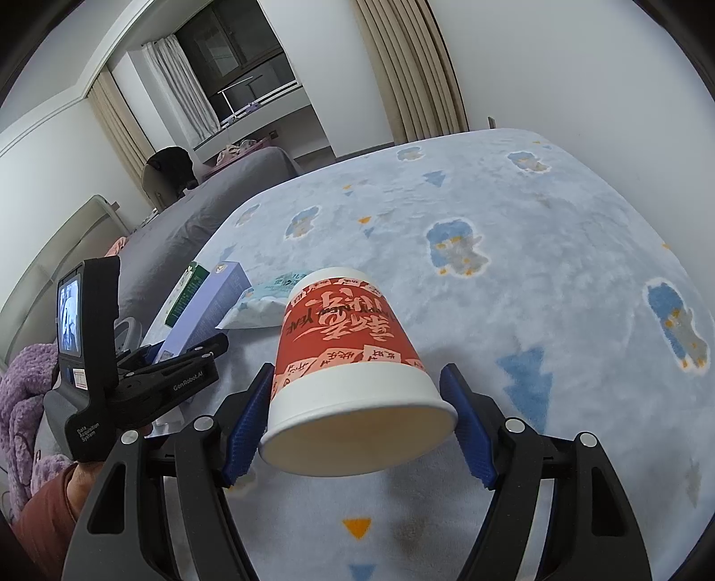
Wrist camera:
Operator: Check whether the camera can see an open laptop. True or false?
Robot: false
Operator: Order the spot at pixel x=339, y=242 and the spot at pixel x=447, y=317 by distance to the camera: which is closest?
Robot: the spot at pixel x=447, y=317
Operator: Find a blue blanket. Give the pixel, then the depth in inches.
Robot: x=536, y=268, 7.2 inches
